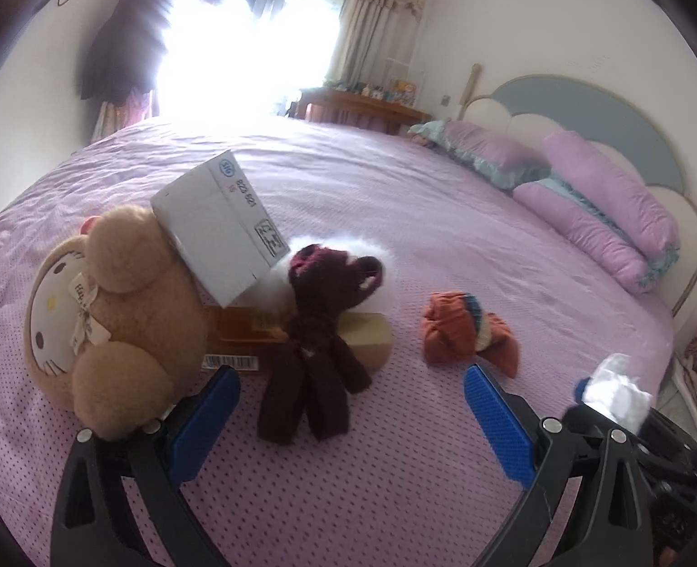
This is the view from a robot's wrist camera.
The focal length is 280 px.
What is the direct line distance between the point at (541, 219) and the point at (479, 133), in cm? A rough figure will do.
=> 60
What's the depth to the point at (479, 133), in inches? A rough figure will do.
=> 43
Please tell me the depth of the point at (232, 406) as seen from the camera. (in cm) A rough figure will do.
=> 10
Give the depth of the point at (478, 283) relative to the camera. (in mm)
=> 285
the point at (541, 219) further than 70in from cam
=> no
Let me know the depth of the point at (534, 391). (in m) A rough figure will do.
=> 0.17
